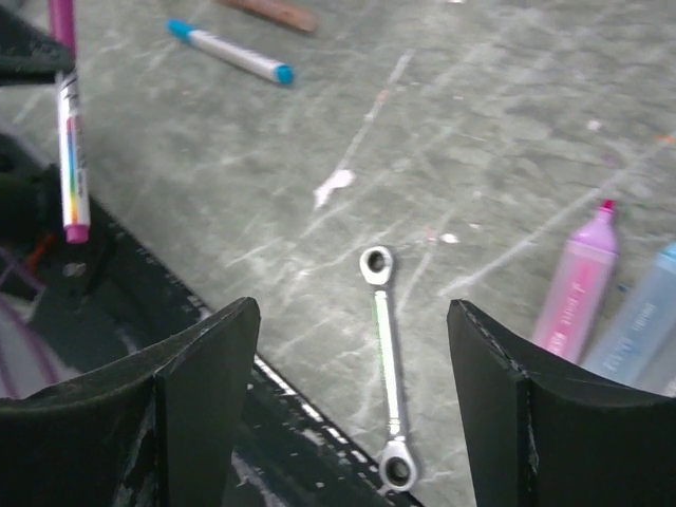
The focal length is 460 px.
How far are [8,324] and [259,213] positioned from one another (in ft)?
0.92

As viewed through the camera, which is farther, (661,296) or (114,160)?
(114,160)

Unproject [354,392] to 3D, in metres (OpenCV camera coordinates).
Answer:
(0.010, 0.084, 0.279)

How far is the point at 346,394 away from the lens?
0.921 feet

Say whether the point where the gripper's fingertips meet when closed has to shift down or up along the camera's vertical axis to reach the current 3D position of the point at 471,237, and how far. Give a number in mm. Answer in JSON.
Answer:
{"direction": "up", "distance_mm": 27}

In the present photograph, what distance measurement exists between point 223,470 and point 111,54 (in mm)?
393

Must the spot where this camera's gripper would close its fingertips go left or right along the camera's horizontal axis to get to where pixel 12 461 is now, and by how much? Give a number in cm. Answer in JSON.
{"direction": "left", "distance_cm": 4.1}

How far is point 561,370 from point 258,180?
0.877 feet

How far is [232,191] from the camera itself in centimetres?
33.1

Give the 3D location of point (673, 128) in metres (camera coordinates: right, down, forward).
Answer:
(0.164, -0.061, 0.210)

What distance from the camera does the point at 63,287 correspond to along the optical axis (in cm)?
39.2

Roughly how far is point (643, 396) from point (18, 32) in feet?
0.97

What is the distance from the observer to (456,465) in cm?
24.8

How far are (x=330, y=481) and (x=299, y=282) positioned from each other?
0.12 m

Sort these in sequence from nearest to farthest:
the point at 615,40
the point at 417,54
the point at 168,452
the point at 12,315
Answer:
the point at 168,452, the point at 615,40, the point at 417,54, the point at 12,315

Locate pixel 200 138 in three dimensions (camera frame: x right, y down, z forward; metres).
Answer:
(-0.102, -0.085, 0.348)

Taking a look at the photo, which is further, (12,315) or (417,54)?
(12,315)

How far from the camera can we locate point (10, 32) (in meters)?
0.23

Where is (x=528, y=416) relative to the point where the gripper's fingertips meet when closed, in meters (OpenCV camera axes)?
(0.026, 0.009, -0.077)

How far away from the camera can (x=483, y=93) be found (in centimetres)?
25.4

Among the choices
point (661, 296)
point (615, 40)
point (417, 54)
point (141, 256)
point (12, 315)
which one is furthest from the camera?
point (12, 315)

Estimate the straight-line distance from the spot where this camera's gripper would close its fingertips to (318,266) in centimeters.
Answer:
14.8

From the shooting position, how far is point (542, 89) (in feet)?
0.79

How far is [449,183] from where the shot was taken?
0.851 feet

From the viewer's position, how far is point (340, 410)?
0.926 feet

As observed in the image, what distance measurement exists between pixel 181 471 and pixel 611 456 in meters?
0.08

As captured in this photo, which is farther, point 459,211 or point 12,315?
point 12,315
